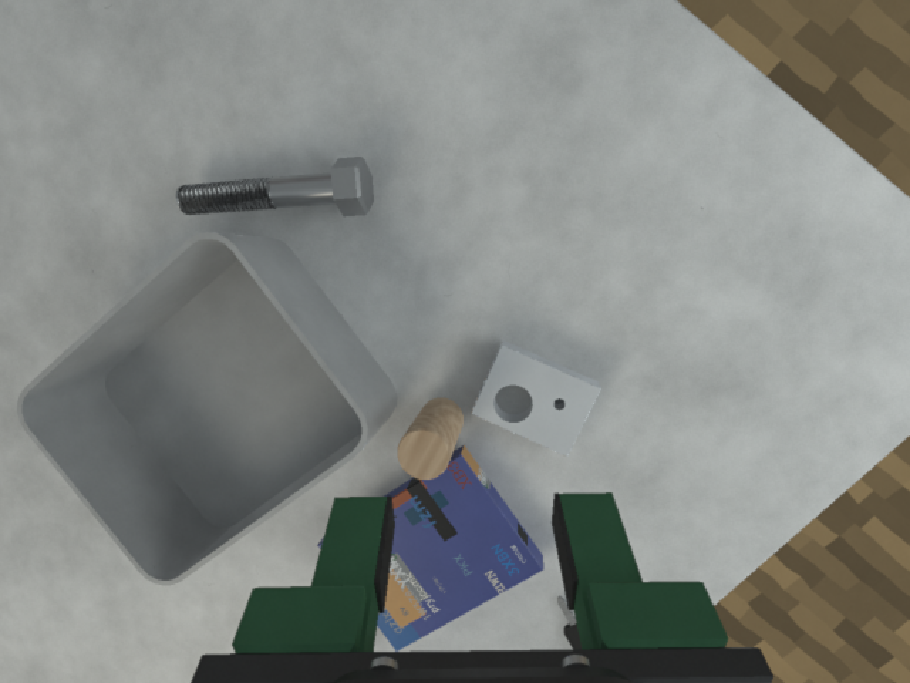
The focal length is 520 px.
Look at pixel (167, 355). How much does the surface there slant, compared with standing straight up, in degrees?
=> 90
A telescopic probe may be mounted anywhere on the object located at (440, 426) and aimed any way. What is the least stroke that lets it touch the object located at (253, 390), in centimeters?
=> 1.8
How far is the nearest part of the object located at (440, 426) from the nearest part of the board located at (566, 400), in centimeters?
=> 0.9
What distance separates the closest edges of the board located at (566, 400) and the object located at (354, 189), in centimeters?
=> 11.9
